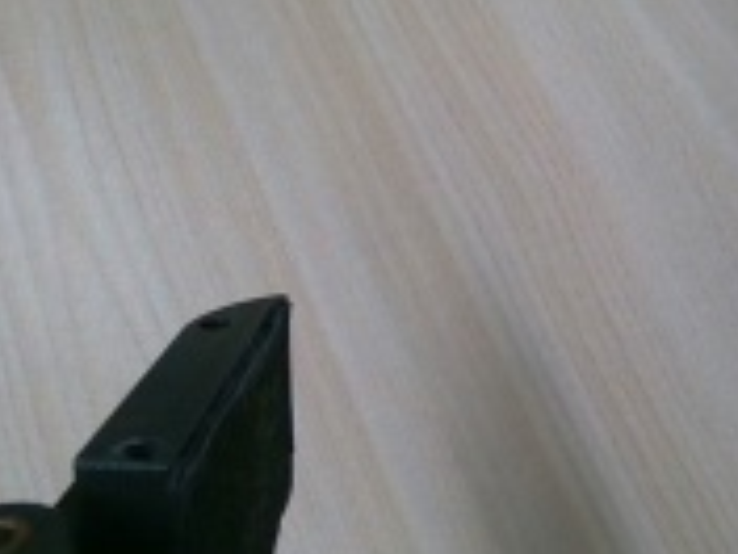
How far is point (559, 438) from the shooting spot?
0.157 meters

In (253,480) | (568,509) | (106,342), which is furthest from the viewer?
(106,342)

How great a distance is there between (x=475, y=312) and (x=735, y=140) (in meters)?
0.059

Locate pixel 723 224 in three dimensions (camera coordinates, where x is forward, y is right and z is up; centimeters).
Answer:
(16.3, 6.5, 1.0)

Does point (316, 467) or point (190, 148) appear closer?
point (316, 467)

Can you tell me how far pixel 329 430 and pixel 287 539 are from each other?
2.0cm

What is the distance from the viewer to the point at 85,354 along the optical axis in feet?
0.579

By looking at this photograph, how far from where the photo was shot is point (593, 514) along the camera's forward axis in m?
0.153

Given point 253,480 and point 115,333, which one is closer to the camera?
point 253,480

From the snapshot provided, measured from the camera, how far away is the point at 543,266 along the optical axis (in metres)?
0.166

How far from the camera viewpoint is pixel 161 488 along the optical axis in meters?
0.069

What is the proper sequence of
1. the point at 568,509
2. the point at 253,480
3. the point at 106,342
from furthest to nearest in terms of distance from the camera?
the point at 106,342, the point at 568,509, the point at 253,480

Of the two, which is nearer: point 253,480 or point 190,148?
point 253,480

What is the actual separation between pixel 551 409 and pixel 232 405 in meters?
0.090

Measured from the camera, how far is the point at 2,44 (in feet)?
0.654

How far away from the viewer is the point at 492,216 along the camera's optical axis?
6.72 inches

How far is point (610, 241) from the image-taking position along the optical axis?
16.6 centimetres

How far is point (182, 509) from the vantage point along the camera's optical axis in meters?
0.069

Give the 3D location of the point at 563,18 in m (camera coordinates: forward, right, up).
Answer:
(0.180, 0.039, 0.051)

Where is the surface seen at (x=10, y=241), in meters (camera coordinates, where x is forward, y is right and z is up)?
(0.186, -0.070, 0.007)

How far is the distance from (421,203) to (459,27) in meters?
0.038

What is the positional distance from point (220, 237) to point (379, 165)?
34mm

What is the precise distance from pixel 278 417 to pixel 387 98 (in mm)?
99
